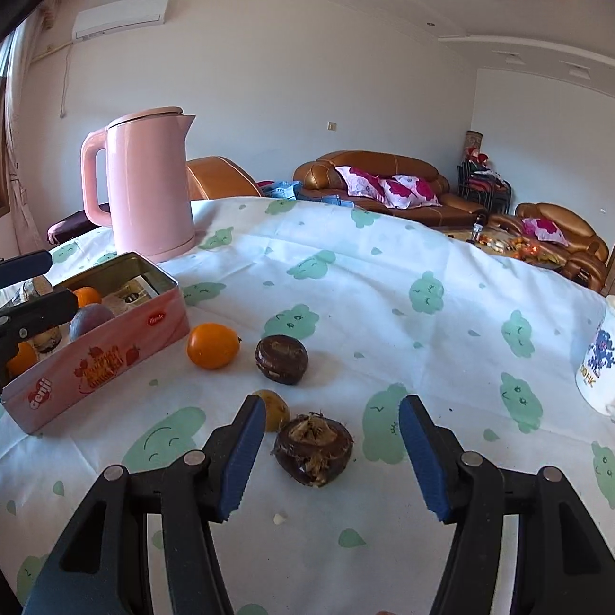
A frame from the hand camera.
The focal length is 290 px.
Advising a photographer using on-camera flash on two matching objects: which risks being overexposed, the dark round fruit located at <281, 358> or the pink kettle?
the dark round fruit
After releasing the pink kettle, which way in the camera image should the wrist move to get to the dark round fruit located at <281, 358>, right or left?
right
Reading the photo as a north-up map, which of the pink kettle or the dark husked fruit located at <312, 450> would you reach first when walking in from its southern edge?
the dark husked fruit
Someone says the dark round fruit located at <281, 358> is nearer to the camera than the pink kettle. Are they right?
yes
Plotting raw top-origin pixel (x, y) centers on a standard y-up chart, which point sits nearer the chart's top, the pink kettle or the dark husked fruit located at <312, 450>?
the dark husked fruit
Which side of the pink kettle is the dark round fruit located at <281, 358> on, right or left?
right
